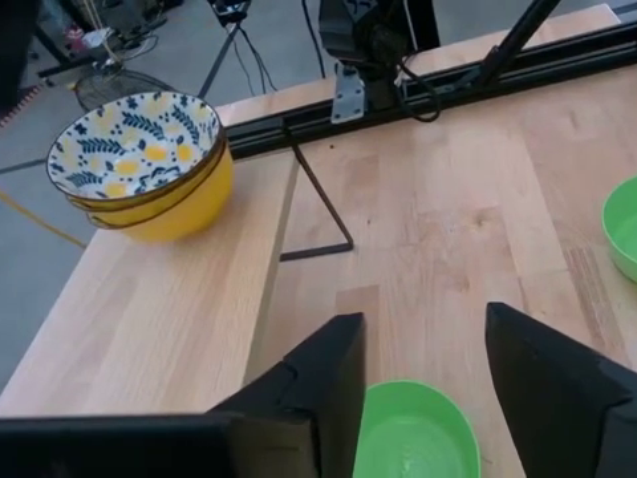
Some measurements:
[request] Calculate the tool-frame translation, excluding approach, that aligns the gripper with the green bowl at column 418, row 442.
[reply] 1.9 cm to the right, 21.1 cm down
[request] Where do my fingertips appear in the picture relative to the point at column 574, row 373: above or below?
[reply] above
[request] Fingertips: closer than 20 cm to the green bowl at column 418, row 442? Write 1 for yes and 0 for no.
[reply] 0
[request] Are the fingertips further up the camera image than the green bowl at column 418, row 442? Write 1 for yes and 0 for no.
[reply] 1
